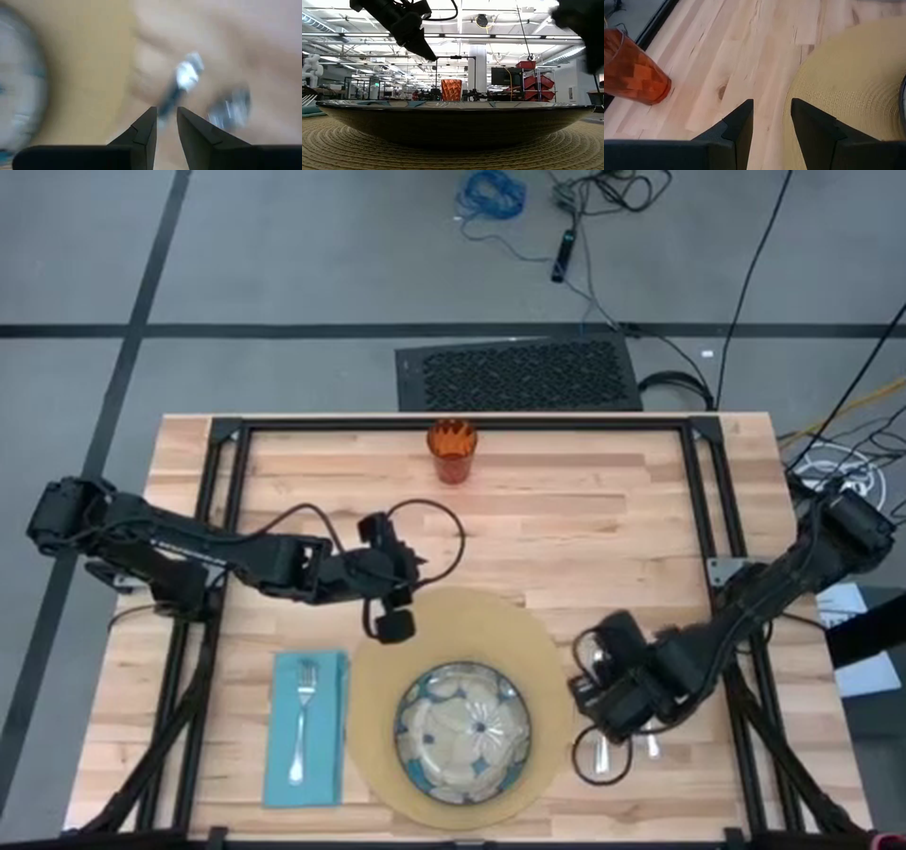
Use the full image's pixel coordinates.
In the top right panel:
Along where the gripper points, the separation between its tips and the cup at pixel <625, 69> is 12.3 cm.
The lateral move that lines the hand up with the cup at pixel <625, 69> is 19.5 cm to the left.
